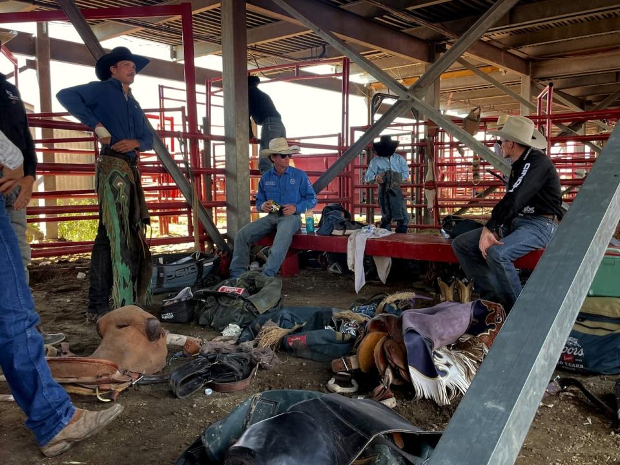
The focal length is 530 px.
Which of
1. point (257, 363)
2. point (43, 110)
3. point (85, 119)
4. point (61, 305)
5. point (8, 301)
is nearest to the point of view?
point (8, 301)

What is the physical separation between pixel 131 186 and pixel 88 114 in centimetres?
65

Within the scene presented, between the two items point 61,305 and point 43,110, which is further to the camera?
point 43,110

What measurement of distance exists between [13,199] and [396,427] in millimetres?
2615

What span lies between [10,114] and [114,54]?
1.45 metres

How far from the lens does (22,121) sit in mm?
3201

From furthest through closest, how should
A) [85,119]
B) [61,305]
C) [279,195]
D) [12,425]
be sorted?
1. [279,195]
2. [61,305]
3. [85,119]
4. [12,425]

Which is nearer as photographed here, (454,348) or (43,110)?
(454,348)

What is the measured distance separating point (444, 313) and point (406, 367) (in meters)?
0.52

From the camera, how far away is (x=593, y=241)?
0.99m

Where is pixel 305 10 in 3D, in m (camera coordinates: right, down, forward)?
(-0.05, -2.69, 6.39)

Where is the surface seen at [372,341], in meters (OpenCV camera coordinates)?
(0.38, 0.66, 3.19)

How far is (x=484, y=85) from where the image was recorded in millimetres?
12867

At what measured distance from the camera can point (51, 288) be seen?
5.72 metres

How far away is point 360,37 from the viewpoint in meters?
7.37

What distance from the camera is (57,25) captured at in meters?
9.10

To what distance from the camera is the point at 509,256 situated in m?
4.05

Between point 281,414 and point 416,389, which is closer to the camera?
point 281,414

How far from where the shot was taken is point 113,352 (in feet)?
10.5

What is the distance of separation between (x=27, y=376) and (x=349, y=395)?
1.67m

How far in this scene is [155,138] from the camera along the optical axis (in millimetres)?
5578

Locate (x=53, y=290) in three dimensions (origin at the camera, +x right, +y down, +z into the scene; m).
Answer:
(-2.73, 0.62, 5.59)

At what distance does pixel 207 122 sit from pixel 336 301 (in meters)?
4.34
